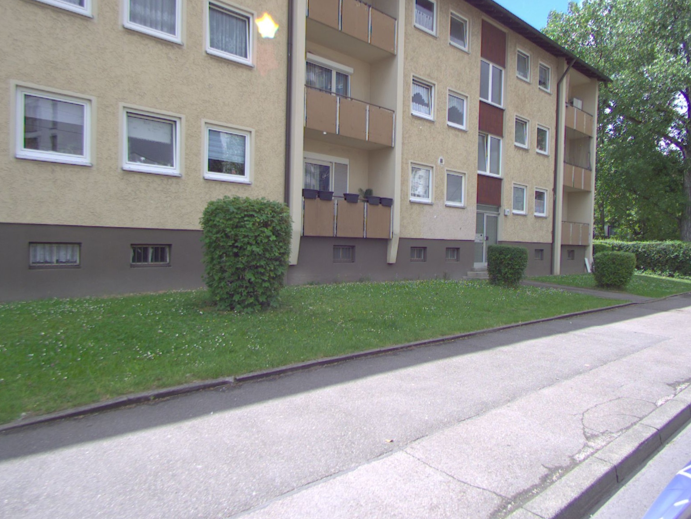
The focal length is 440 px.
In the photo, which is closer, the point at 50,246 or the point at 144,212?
the point at 50,246

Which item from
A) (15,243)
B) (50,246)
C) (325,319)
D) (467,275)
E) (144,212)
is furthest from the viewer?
(467,275)

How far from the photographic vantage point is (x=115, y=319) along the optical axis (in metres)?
6.09

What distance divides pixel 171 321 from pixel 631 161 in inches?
1133

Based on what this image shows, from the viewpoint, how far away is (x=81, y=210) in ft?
27.8

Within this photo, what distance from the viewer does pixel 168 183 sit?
31.3ft

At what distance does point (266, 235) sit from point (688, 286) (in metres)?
17.7

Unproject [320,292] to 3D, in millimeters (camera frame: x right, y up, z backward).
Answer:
(-521, -675, -9402)

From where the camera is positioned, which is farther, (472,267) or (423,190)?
(472,267)

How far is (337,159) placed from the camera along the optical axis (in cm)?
1376

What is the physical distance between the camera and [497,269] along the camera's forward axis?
13.5 meters

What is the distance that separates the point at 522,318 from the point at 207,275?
5.78 metres

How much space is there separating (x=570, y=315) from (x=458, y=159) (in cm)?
823

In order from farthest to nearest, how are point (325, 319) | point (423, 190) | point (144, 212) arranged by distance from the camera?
point (423, 190)
point (144, 212)
point (325, 319)

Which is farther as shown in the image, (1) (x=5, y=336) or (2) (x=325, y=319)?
(2) (x=325, y=319)

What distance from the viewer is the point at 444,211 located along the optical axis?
617 inches

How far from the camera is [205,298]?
7715 mm

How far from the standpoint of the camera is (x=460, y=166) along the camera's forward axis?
638 inches

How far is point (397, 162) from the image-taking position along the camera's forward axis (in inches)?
540

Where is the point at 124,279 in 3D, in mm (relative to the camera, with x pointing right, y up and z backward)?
(-4543, -393, -9041)

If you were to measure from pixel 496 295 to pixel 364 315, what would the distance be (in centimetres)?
495

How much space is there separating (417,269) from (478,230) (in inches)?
159

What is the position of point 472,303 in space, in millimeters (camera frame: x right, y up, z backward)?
(2762, -916, -9753)
